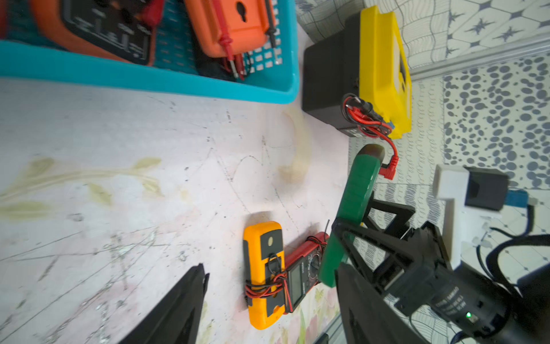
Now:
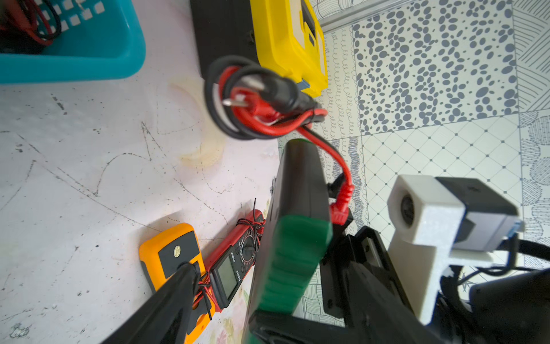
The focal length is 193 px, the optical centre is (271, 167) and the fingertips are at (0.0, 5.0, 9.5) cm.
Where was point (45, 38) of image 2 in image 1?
[241, 76]
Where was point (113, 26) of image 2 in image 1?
[283, 73]
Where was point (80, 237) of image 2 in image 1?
[218, 207]
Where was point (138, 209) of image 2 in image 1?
[249, 200]
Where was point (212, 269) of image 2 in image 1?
[287, 270]
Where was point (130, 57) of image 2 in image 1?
[292, 92]
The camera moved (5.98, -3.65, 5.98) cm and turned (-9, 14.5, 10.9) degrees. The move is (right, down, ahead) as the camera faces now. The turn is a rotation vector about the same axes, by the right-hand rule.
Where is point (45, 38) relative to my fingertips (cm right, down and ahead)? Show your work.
Match in image 1: (241, 76)
Lens distortion: small
With the camera's turn undone = (241, 76) rotated by (9, -14.5, -10.9) degrees = (158, 39)
Disparity in x = 158 - 45 = 113 px
Pixels from centre = 158 - 271 = -113 px
Depth = (focal length * move right - pixels from centre * move ahead) / disparity = (193 * 5.98 - (-113) * 5.98) / 113 = (1154.14 - (-675.74)) / 113 = 1829.88 / 113 = 16.2 cm
Right of the camera ≈ -19.0 cm
Down from the camera ≈ -10.2 cm
From the fingertips = (right, down, depth) - fingertips = (-19.0, -10.2, 16.2) - (0.0, 5.0, 9.5) = (-19.0, -15.2, 6.7) cm
Between the fingers? no
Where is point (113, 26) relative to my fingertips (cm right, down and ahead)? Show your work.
Match in image 1: (283, 73)
Lens distortion: small
With the camera's turn undone = (283, 73) rotated by (9, -14.5, -10.9) degrees = (209, 33)
Disparity in x = 209 - 113 = 96 px
Pixels from centre = 209 - 271 = -62 px
Depth = (focal length * move right - pixels from centre * move ahead) / disparity = (193 * 5.98 - (-62) * 5.98) / 96 = (1154.14 - (-370.76)) / 96 = 1524.9 / 96 = 15.9 cm
Right of the camera ≈ -13.1 cm
Down from the camera ≈ -10.9 cm
From the fingertips = (right, down, depth) - fingertips = (-13.1, -10.9, 15.9) - (0.0, 5.0, 9.5) = (-13.1, -15.9, 6.4) cm
Between the fingers? no
